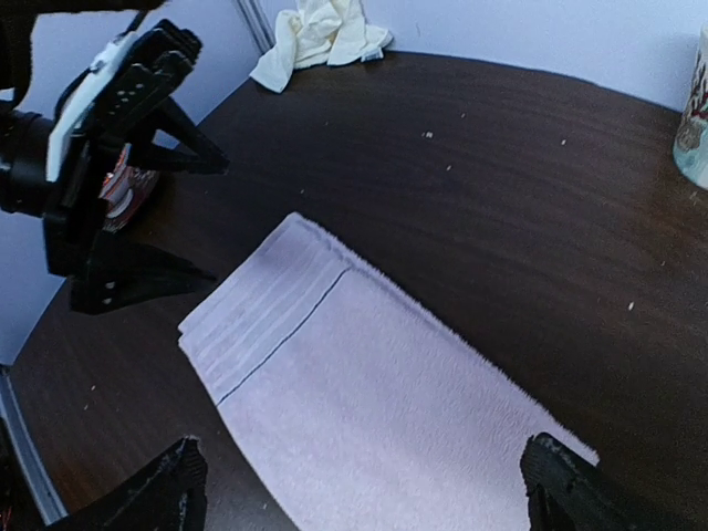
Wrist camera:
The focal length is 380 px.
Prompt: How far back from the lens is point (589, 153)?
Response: 12.0 inches

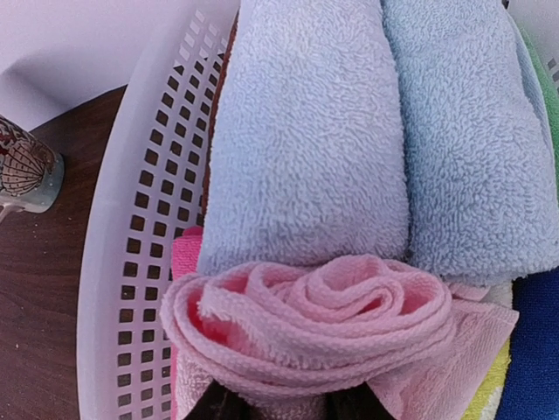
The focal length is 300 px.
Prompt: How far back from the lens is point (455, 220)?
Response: 2.9 inches

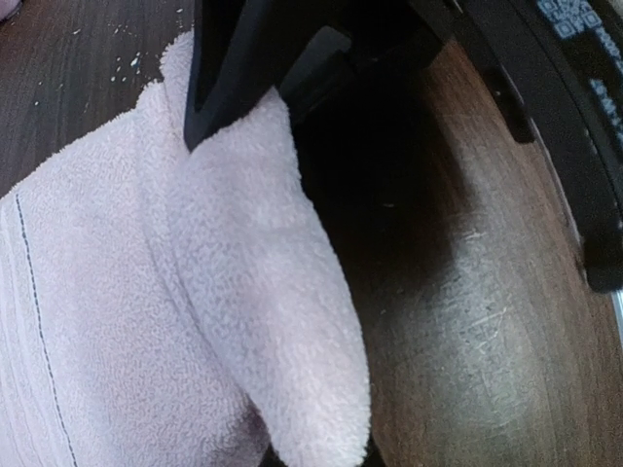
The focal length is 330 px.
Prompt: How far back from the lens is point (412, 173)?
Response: 4.7 inches

